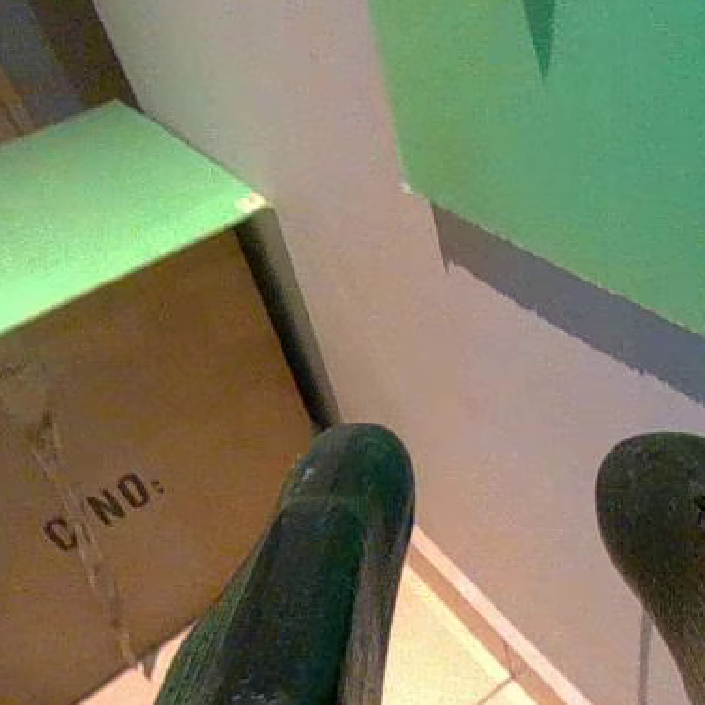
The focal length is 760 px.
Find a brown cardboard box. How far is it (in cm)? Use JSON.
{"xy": [165, 483], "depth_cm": 85.0}
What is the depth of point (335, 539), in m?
0.071
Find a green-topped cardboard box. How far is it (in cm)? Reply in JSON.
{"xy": [12, 277], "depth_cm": 69.6}
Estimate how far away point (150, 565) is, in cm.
89.7
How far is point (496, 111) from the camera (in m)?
0.327
